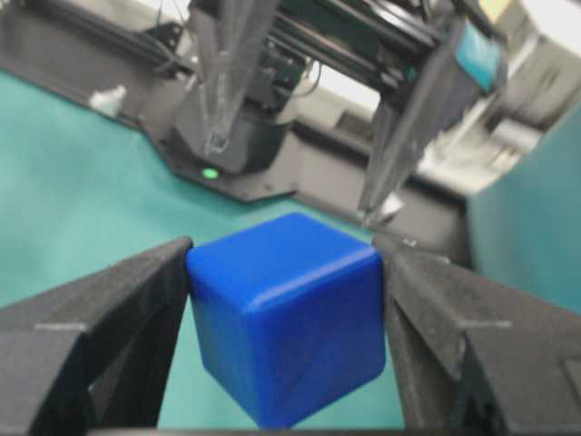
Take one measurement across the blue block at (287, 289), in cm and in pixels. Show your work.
Actual size ≈ 5.5 cm
Opposite edges: (276, 218), (309, 416)
Size in the image = √((309 - 276)² + (416 - 218)²) = 201 px
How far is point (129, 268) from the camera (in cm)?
12.2
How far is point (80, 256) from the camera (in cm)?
51.0
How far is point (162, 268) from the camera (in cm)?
12.7
